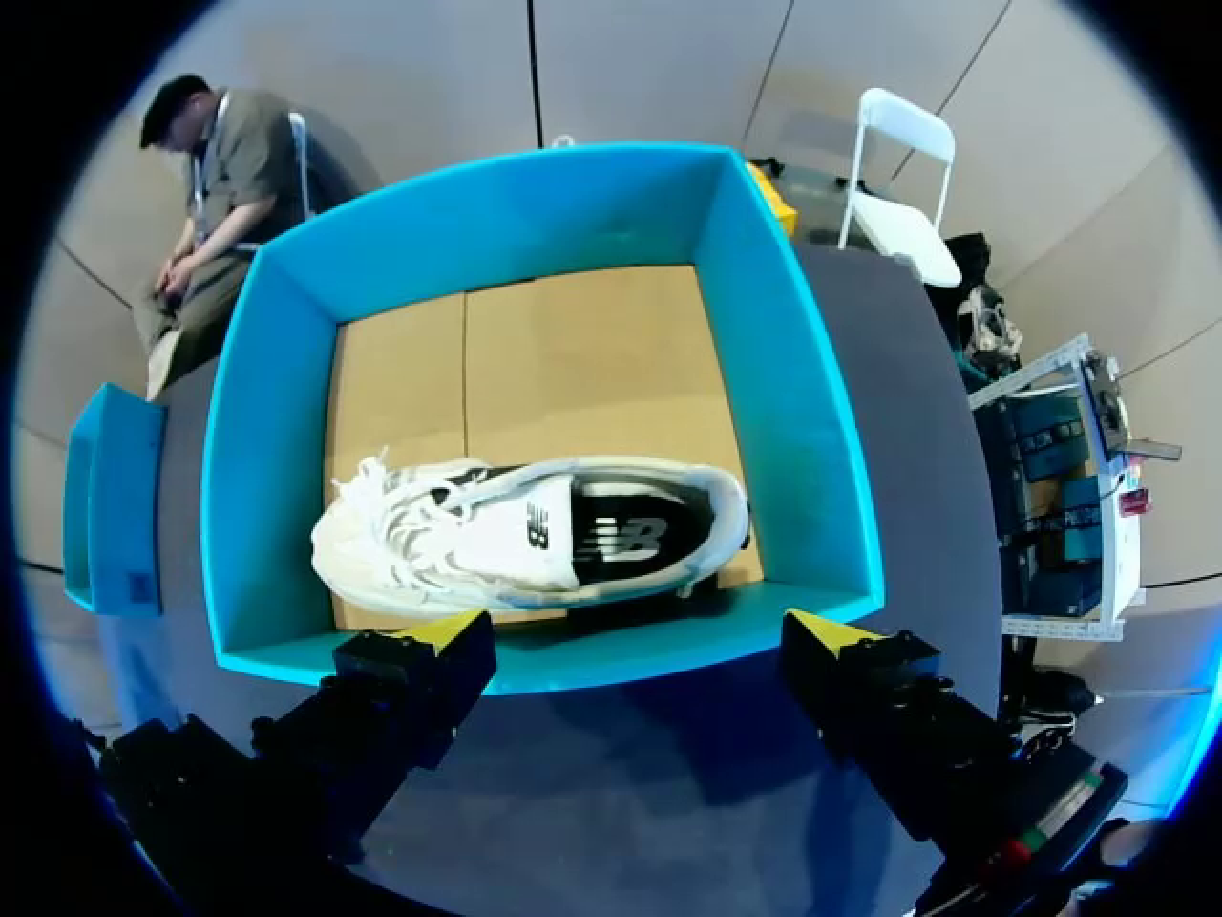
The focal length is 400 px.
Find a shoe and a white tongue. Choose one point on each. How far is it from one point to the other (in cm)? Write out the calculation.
Shoe: pixel (566, 533), depth ≈ 17.6 cm
White tongue: pixel (516, 539), depth ≈ 18.1 cm
Offset in the image plane ≈ 2.5 cm
Depth offset = 18.1 - 17.6 = 0.5 cm
Total distance = √(offset in the image plane² + depth offset²) = √(2.5² + 0.5²) = 2.5 cm
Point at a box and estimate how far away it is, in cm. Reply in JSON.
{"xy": [520, 218], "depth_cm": 24.8}
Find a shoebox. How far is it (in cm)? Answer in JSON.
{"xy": [587, 354], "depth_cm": 31.2}
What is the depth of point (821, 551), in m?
0.203
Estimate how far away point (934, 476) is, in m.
0.326
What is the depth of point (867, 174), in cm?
130.8
